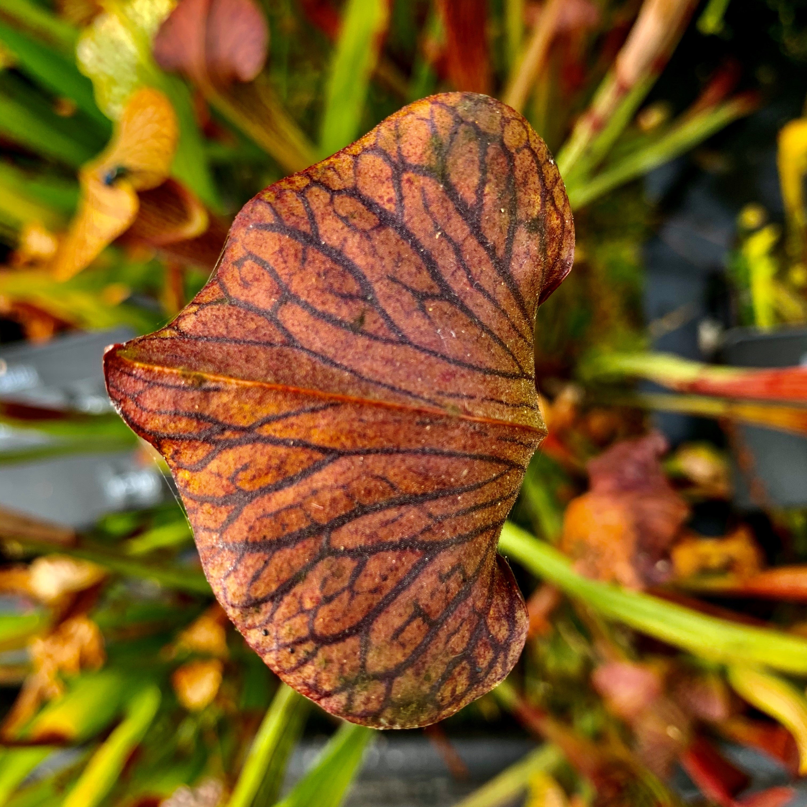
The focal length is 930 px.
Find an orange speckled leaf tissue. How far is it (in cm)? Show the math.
Position in the image: (366, 407)
Endpoints: (327, 708), (419, 102)
Size in pixels = √((419 - 327)² + (708 - 102)²) = 613 px
True size ≈ 7.7 cm
Distance = focal length · true size / size in pixels = 930 · 7.7 / 613 = 11.7 cm
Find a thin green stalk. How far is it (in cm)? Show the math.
Position in the image: (659, 152)
Endpoints: (570, 202), (749, 102)
Size in pixels = √((749 - 570)² + (202 - 102)²) = 205 px
True size ≈ 4.9 cm
Distance = focal length · true size / size in pixels = 930 · 4.9 / 205 = 22.2 cm
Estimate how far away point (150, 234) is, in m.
0.16
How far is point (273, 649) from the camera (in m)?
0.11
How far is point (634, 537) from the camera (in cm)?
17.5
